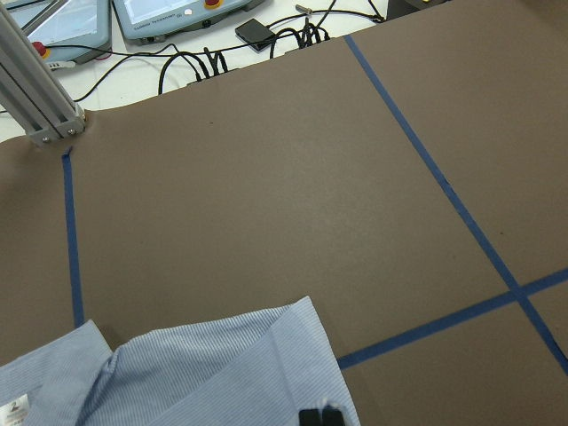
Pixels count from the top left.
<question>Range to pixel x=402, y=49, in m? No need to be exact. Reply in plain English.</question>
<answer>Pixel x=402, y=49 sits 0.55m from the camera.</answer>
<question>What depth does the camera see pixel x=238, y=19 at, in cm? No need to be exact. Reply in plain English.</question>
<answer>Pixel x=238, y=19 is at a depth of 78cm.</answer>
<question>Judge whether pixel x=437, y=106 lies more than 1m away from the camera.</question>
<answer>no</answer>
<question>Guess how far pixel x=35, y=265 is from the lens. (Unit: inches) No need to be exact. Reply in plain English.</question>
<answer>Measured from the camera, pixel x=35, y=265 is 17in away.</answer>
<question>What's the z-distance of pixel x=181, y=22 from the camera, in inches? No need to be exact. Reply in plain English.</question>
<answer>The depth of pixel x=181, y=22 is 30in.</answer>
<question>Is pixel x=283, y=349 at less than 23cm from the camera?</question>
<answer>no</answer>
